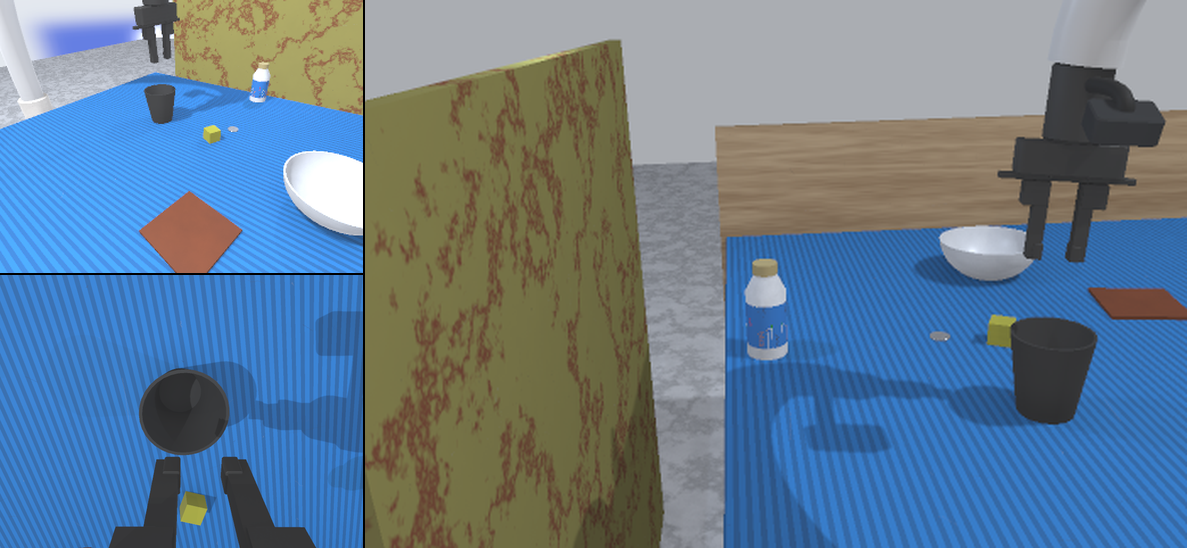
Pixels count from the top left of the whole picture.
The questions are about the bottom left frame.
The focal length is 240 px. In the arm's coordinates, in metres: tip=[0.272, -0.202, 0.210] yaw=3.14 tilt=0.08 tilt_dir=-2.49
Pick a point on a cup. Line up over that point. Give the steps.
Cup: at (184, 412)
Where the gripper would land: (184, 398)
Error right in the image ≈ -0.001 m
Error up in the image ≈ -0.018 m
Image right, in the arm's axes = (cos(yaw), sin(yaw)) = (cos(3.14), sin(3.14)) = (-1.000, 0.002)
Image up, in the arm's axes = (-sin(yaw), cos(yaw)) = (-0.002, -1.000)
Move = error right × image right + error up × image up = -0.001 × (-1.000, 0.002) + (-0.018) × (-0.002, -1.000) = (0.001, 0.018) m
Target = tip + move = (0.272, -0.202) + (0.001, 0.018) = (0.273, -0.184) m
Distance to move = √(0.001² + 0.018²) = 0.018 m
Lined up to begin with (within 0.02 m)? 0.018 < 0.02, so yes
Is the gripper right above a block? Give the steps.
Block: at (193, 508)
Where the gripper would land: (184, 398)
Error right in the image ≈ 0.009 m
Error up in the image ≈ -0.147 m
Image right, in the arm's axes = (cos(yaw), sin(yaw)) = (cos(3.14), sin(3.14)) = (-1.000, 0.002)
Image up, in the arm's axes = (-sin(yaw), cos(yaw)) = (-0.002, -1.000)
Move = error right × image right + error up × image up = 0.009 × (-1.000, 0.002) + (-0.147) × (-0.002, -1.000) = (-0.009, 0.147) m
Target = tip + move = (0.272, -0.202) + (-0.009, 0.147) = (0.263, -0.055) m
Distance to move = √((-0.009)² + 0.147²) = 0.147 m
Lined up (within 0.02 m)? 0.147 ≥ 0.02, so no
